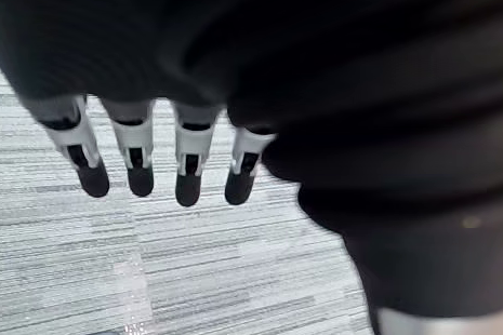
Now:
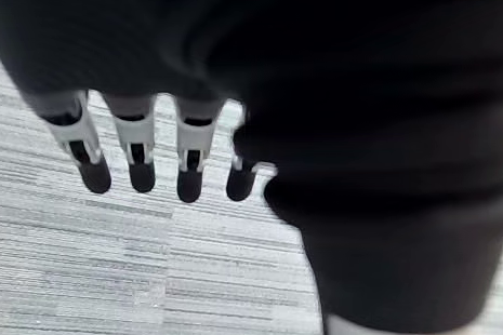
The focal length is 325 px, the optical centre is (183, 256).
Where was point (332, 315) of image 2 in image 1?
on the gripper
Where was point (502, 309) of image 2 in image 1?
hidden
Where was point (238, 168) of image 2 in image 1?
on the gripper
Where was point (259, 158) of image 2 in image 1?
on the gripper
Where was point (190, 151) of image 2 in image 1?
on the gripper
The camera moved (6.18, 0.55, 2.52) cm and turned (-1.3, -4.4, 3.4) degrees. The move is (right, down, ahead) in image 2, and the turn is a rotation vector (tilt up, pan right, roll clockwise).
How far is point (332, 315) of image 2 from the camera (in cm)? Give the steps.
Match in image 1: it moves with the camera, so can't triangulate
Depth ~ 8.0 cm
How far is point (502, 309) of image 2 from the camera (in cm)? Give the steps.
Match in image 1: hidden, so can't triangulate
Depth ~ 77.5 cm
